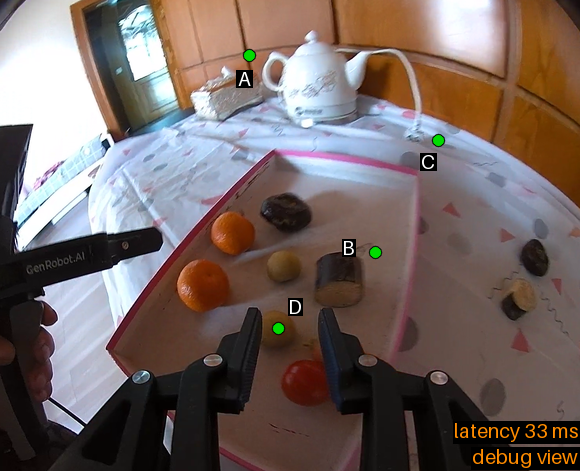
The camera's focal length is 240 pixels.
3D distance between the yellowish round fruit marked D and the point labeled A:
85.3 centimeters
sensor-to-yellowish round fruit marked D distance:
14.8 centimeters
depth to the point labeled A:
64.7 centimeters
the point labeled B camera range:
20.5 centimeters
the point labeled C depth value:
36.4 centimeters
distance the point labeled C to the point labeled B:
32.3 centimeters
